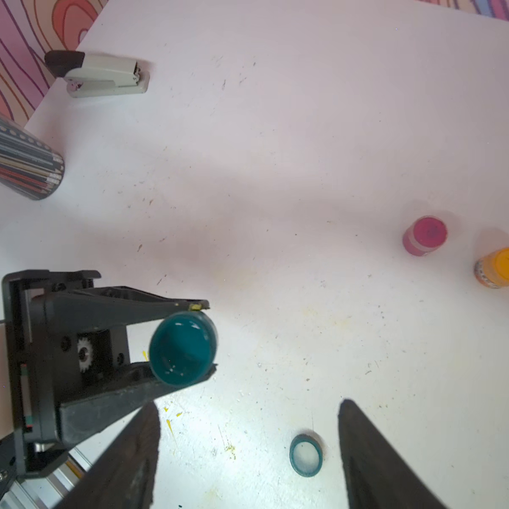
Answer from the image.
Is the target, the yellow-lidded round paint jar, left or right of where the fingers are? Right.
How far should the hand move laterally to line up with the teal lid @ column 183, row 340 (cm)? Left 3.4 cm.
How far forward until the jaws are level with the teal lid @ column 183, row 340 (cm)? About 4.5 cm.
